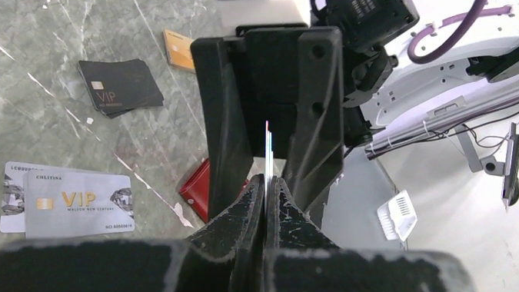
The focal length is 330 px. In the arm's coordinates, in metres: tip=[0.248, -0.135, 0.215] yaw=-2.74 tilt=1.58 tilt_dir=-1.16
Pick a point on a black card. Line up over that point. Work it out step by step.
Black card: pixel (120, 82)
Spot straight below the gripper: (63, 274)
Offset right in the picture ≈ -0.026 m (as if seen from straight overhead; perspective puts the point's pixel right of the landing spot)
Offset up in the picture ≈ 0.197 m
Picture right, in the arm's axes = (cos(yaw), sin(yaw)) = (cos(-2.74), sin(-2.74)) = (-0.920, -0.391)
Picture up, in the arm's axes = (-sin(yaw), cos(yaw)) = (0.391, -0.920)
Move = offset right × picture right + offset up × picture up = -0.026 × (-0.920, -0.391) + 0.197 × (0.391, -0.920) = (0.101, -0.171) m
Target = tip + move = (0.248, -0.135) + (0.101, -0.171) = (0.349, -0.306) m
Length of the move = √(0.101² + (-0.171)²) = 0.199 m
Lined up before moving (within 0.02 m)? 0.199 ≥ 0.02, so no
